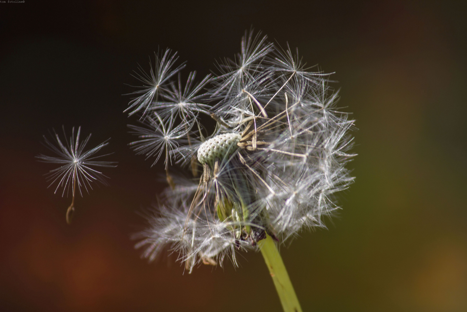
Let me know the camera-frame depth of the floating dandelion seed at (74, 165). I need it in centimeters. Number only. 5.2
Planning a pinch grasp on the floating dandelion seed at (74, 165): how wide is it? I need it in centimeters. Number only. 1.3
